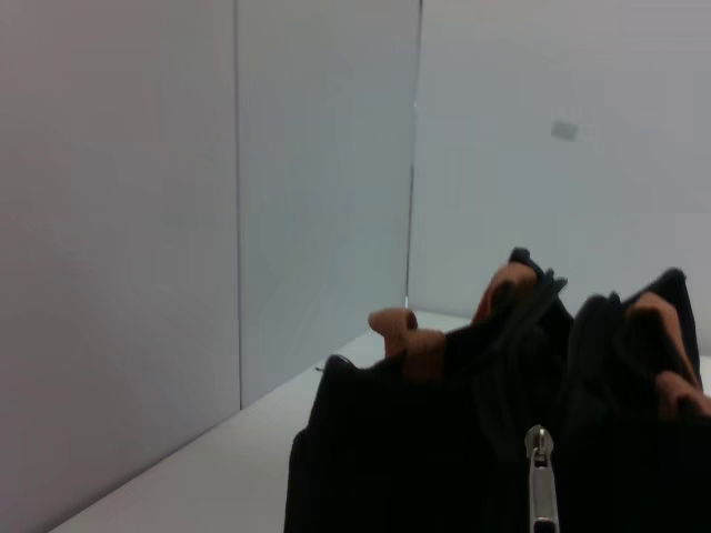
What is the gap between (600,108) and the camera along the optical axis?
818 millimetres

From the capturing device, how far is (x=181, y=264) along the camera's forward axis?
1.792ft

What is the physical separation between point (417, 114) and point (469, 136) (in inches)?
3.07

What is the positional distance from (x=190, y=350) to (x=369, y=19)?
0.438 m

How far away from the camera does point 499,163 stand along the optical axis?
0.886 meters

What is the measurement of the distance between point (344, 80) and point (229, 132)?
0.215 m

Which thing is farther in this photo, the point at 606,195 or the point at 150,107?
the point at 606,195

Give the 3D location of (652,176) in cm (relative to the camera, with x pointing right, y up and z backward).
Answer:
(36.2, 11.2, -81.3)

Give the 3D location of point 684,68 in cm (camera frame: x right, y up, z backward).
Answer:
(38.0, 22.8, -77.1)

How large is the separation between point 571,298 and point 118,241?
2.000ft

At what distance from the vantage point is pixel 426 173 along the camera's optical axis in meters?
0.932

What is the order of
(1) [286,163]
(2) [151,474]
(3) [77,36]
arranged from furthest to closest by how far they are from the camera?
(1) [286,163] > (2) [151,474] > (3) [77,36]

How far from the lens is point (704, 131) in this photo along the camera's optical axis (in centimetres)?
77.9

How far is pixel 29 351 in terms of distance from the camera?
425 mm

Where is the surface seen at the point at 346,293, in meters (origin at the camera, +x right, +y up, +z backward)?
(-0.002, -0.029, -0.819)

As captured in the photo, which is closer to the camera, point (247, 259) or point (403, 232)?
point (247, 259)

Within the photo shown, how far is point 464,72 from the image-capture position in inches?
34.54

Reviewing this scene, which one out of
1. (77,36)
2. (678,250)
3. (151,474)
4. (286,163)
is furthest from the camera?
(678,250)

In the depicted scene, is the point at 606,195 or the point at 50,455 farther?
the point at 606,195

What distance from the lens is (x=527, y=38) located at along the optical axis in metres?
0.835

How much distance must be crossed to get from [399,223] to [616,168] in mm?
283

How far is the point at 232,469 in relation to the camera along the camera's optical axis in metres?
0.534

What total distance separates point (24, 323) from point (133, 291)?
0.305ft
